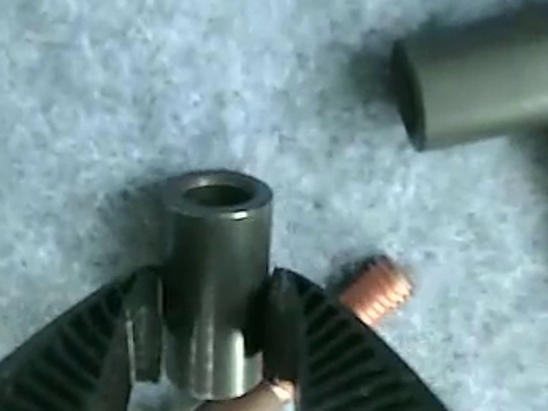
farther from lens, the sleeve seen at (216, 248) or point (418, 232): point (418, 232)
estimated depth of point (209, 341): 11 centimeters
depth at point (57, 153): 12 centimeters
